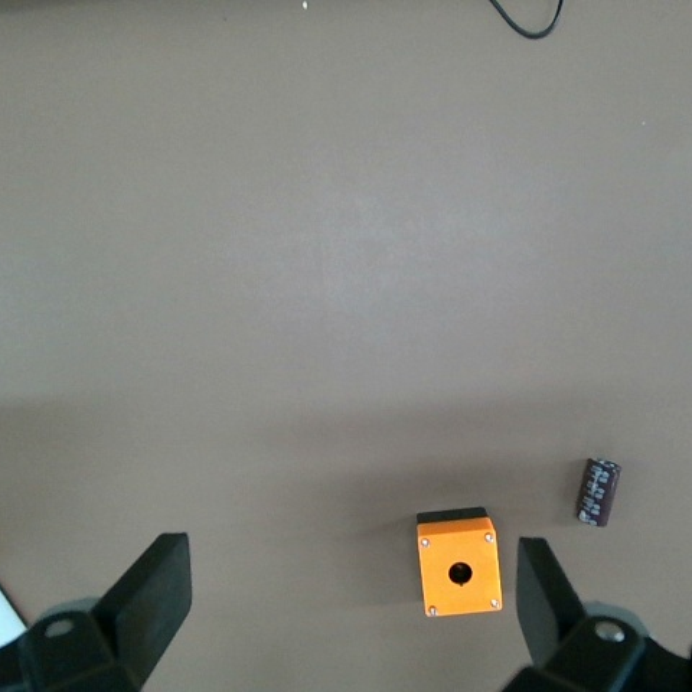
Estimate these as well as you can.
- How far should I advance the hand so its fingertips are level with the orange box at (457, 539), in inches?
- About 13.1 inches
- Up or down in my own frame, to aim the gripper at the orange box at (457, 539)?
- Down
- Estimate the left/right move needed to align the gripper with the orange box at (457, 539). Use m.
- 0.071 meters right
